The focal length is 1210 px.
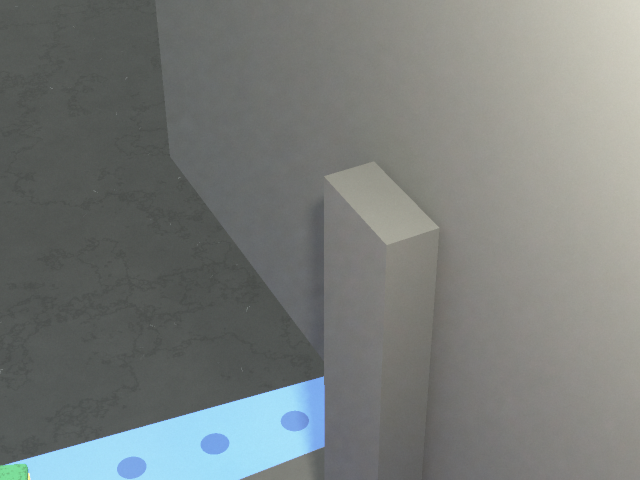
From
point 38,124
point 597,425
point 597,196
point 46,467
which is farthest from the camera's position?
point 38,124

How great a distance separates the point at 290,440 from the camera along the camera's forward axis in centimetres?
78.3

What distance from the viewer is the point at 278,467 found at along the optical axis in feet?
2.467

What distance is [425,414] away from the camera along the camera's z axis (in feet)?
1.854

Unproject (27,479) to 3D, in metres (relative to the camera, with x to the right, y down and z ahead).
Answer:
(-0.172, 0.140, 0.712)

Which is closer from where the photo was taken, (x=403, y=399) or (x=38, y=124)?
(x=403, y=399)

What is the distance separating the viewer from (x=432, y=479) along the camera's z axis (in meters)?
0.585

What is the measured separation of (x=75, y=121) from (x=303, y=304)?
175.0 cm

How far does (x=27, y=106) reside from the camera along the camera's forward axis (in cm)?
239.0

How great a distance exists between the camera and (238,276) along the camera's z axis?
197.1 cm

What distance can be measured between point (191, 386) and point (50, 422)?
206mm

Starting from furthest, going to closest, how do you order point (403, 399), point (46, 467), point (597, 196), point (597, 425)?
point (46, 467), point (403, 399), point (597, 425), point (597, 196)

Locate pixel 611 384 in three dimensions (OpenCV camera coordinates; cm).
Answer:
(10.1, 5.0, 41.9)

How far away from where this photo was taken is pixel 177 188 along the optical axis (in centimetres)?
216.7

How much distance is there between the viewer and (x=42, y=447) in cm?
167.8

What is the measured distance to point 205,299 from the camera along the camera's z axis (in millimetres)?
1926

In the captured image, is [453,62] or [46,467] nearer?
[453,62]

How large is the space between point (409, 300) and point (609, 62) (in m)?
0.174

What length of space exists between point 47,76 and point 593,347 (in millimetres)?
2193

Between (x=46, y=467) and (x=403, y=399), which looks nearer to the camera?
(x=403, y=399)

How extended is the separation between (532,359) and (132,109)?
1.991 m

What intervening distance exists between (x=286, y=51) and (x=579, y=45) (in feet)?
0.784

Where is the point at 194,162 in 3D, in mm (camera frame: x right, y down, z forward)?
(-82, -50, 789)
